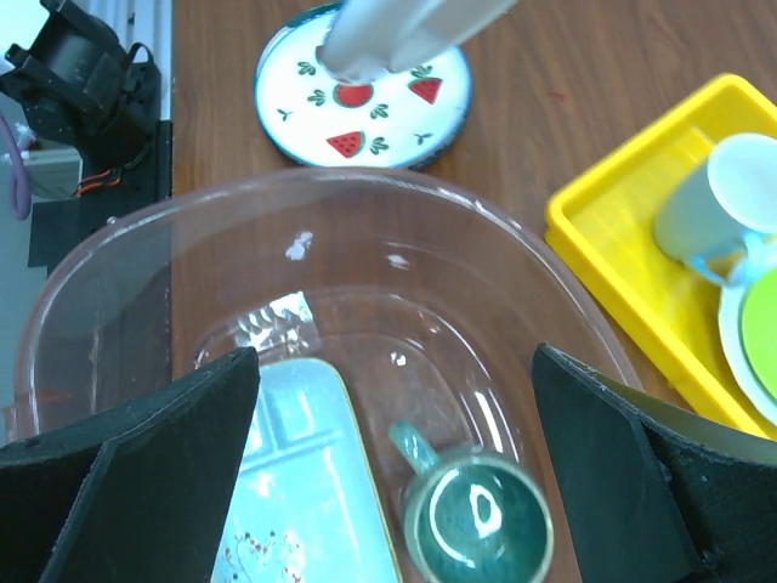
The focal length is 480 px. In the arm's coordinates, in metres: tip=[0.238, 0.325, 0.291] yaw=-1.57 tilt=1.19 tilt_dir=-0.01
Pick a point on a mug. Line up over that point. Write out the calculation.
Mug: pixel (476, 515)
Spot straight below the gripper: (385, 417)
Gap right in the picture ≈ 0.073 m
Gap up in the picture ≈ -0.076 m
Picture right, in the arm's axes = (cos(yaw), sin(yaw)) = (cos(-1.57), sin(-1.57)) = (0.001, -1.000)
Picture up, in the arm's axes = (-sin(yaw), cos(yaw)) = (1.000, 0.001)
Move = gap right · picture right + gap up · picture up = 0.073 · (0.001, -1.000) + (-0.076) · (1.000, 0.001) = (-0.076, -0.073) m
New position = tip + move = (0.238, 0.325) + (-0.076, -0.073) = (0.162, 0.252) m
Length of the move = √((-0.076)² + (-0.073)²) = 0.105 m
Lined up before the move (within 0.02 m)? 0.105 ≥ 0.02, so no
